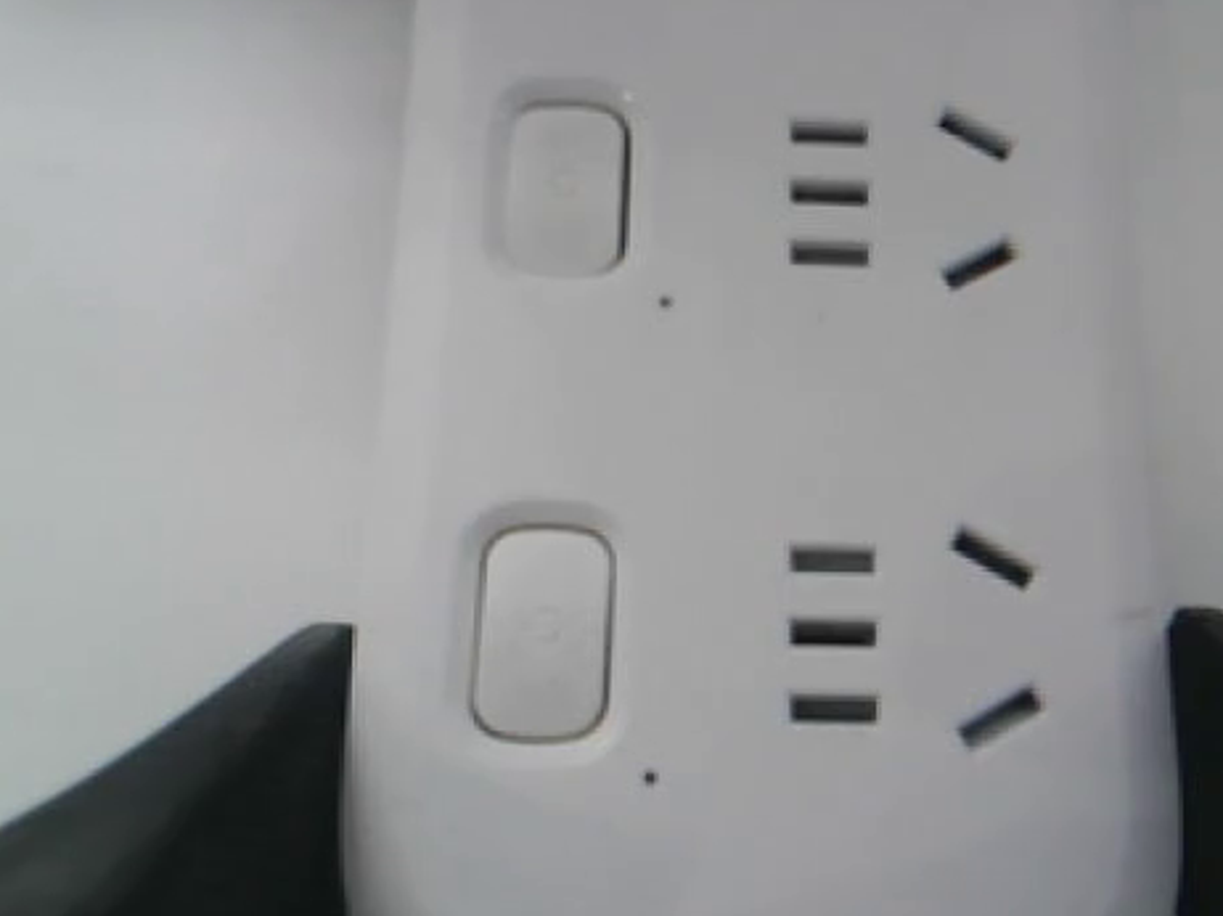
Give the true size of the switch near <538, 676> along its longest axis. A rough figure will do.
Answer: 16mm
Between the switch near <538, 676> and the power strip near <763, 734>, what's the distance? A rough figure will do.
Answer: 18mm
